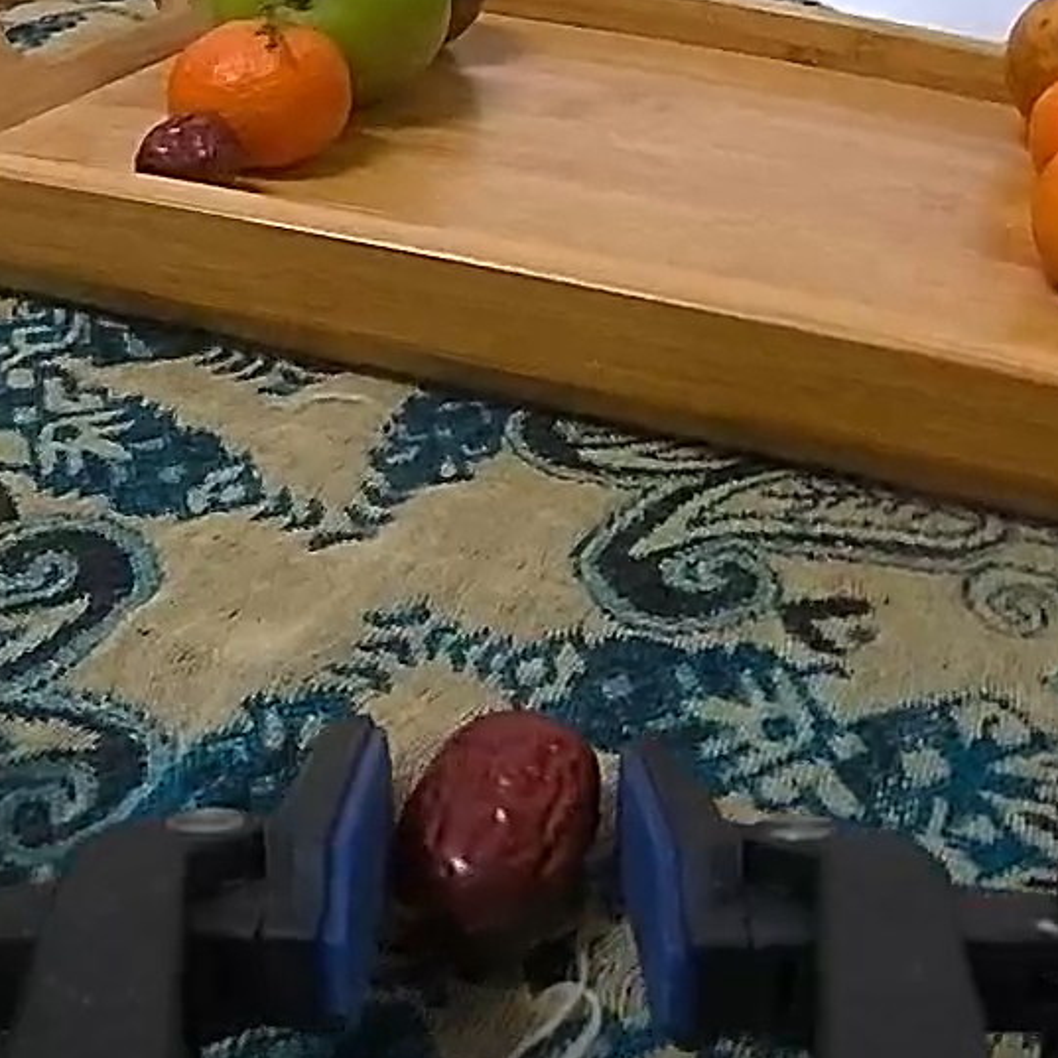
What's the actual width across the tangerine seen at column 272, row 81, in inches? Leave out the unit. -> 1.5
